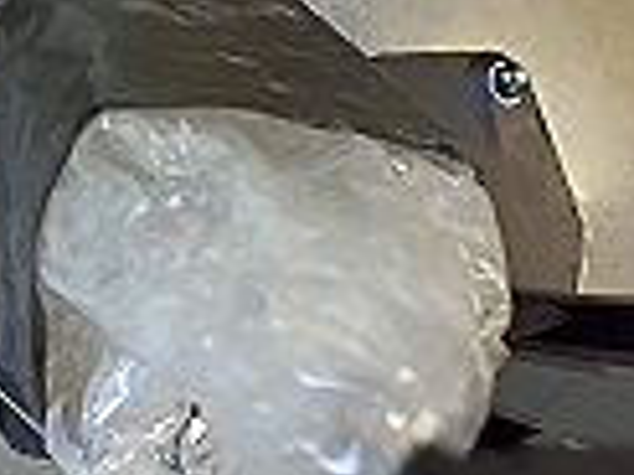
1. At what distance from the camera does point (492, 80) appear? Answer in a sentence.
Point (492, 80) appears at a camera distance of 591mm.
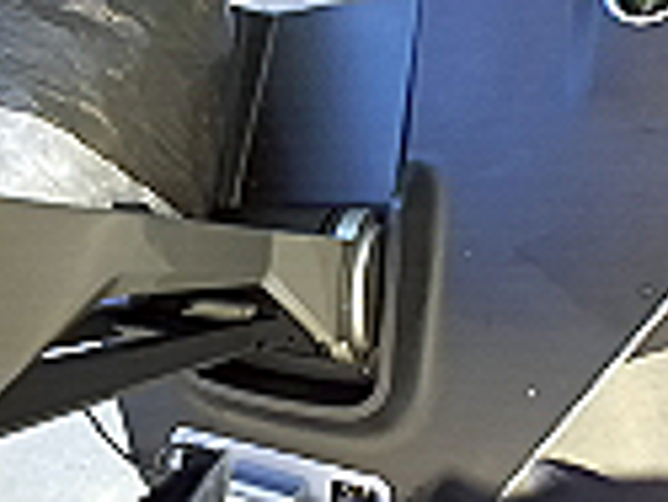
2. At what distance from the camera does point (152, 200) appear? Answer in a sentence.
Point (152, 200) appears at a camera distance of 325mm.
